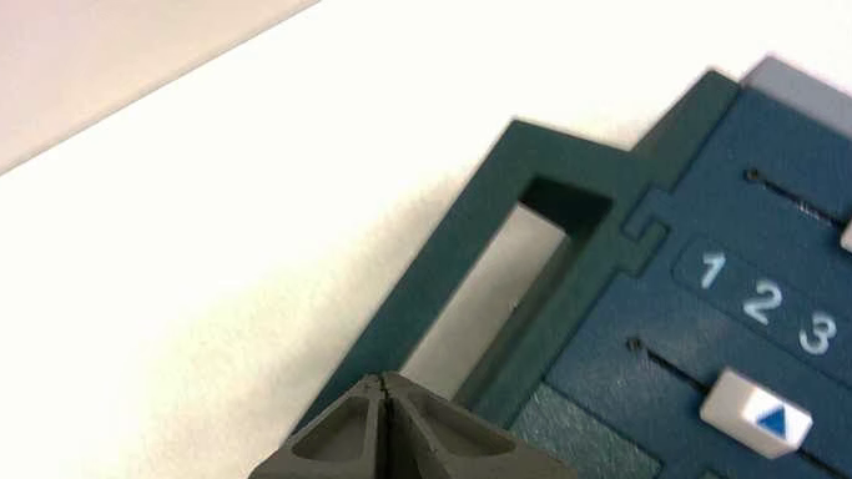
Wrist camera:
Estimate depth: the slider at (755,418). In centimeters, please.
13.4 centimeters
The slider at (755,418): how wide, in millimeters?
15 millimeters
